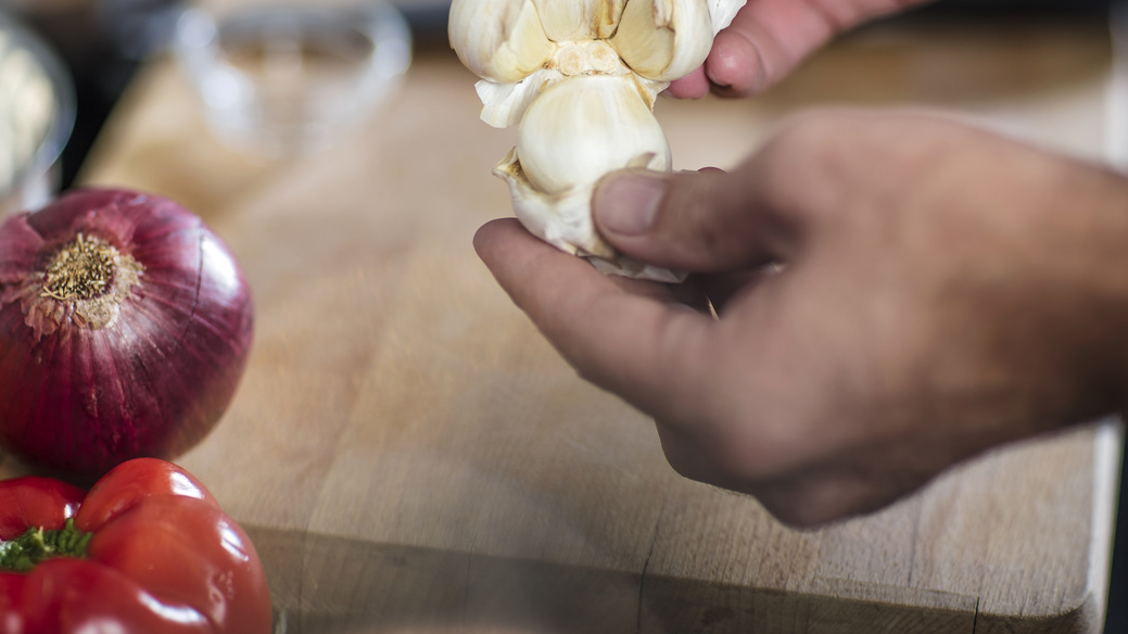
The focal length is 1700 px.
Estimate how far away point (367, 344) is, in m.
0.479
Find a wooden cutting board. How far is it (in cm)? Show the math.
Location: (490, 417)
Edge pixels: (90, 175), (1107, 493)
Size in the image = √((1107 - 90)² + (493 - 175)²) = 1066 px
Real size ≈ 28.0 cm
Depth = focal length · real size / size in the image = 1700 · 28.0 / 1066 = 44.7 cm
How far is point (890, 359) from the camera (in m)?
0.332
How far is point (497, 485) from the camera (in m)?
0.410
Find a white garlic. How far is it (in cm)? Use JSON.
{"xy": [586, 39], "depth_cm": 38.8}
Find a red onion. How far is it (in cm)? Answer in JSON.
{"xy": [101, 331], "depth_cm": 39.4}
